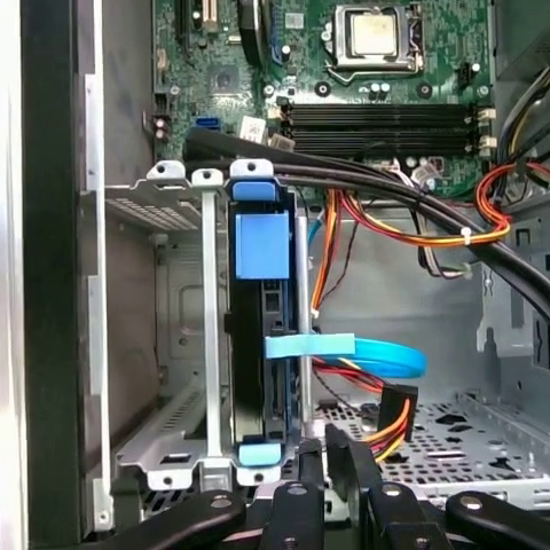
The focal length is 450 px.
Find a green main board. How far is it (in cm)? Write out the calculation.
Position in the image: (205, 77)
Edges: (154, 79), (489, 79)
Size in pixels = 489 - 154 = 335 px
True size: about 24.5 cm
Depth = focal length * true size / size in pixels = 450 * 24.5 / 335 = 32.9 cm
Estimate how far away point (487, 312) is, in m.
0.287
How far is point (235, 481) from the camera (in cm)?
18.0
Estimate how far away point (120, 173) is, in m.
0.252
